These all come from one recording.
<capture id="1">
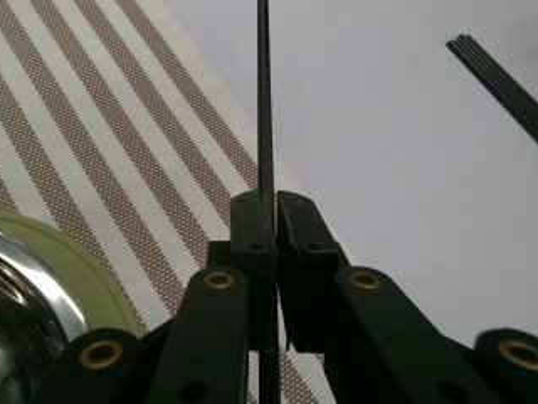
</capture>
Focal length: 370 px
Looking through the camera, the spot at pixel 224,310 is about 6.2 centimetres away.
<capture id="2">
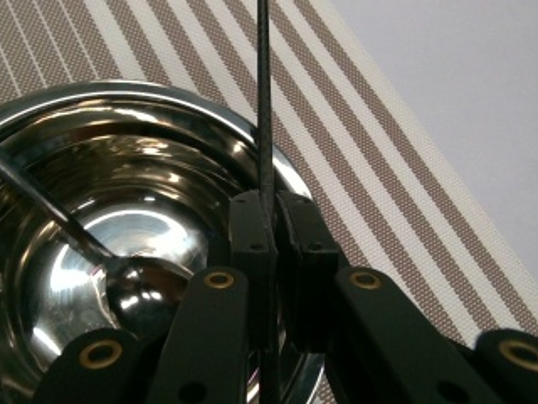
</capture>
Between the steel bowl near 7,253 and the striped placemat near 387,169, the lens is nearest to the steel bowl.
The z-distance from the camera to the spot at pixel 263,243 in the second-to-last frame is 8.1 centimetres.
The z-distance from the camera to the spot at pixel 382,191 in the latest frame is 20.5 centimetres.
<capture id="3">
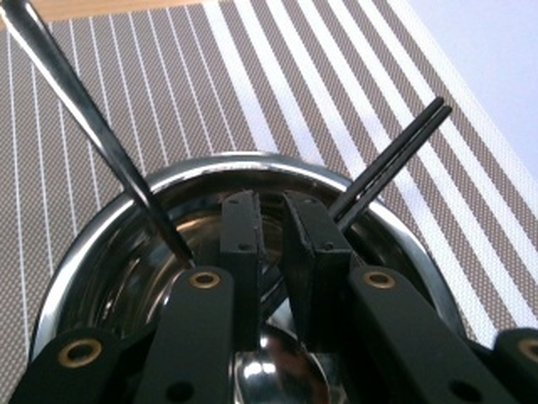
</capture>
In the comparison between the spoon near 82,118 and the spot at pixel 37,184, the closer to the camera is the spoon near 82,118.
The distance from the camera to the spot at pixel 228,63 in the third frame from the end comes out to 22.2 centimetres.
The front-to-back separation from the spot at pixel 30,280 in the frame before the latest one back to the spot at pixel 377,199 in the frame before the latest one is 7.2 centimetres.
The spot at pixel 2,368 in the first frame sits 12.6 centimetres from the camera.
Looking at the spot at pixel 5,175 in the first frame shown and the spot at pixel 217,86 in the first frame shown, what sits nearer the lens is the spot at pixel 5,175 in the first frame shown.
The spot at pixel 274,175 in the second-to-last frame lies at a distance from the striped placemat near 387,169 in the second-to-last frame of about 11.4 centimetres.
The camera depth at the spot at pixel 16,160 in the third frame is 17.9 centimetres.
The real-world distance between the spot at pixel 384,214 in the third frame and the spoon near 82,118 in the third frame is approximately 10.6 centimetres.
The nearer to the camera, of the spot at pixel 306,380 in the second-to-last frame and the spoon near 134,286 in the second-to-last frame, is the spot at pixel 306,380 in the second-to-last frame.
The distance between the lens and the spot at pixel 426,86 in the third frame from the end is 26.4 centimetres.
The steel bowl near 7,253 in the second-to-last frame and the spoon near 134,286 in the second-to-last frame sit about 5.0 centimetres from each other.
